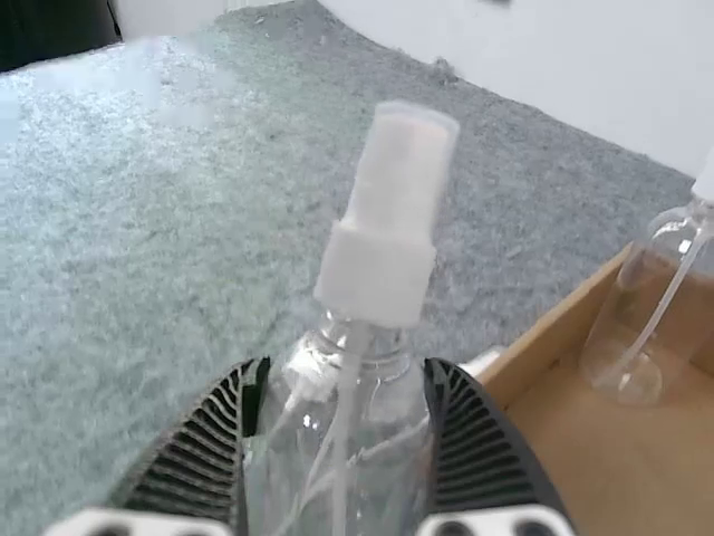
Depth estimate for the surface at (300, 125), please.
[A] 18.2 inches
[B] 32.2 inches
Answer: A
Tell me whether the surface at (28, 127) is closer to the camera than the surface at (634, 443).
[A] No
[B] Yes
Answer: A
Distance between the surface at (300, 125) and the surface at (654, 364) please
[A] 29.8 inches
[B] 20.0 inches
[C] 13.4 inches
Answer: C
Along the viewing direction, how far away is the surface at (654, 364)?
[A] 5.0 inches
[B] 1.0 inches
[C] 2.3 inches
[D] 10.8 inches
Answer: D
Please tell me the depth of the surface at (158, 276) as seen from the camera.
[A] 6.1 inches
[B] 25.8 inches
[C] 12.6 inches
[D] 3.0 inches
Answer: C
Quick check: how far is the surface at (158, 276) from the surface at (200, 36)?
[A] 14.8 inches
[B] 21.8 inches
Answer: A
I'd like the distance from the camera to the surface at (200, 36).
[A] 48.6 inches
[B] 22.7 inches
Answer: B
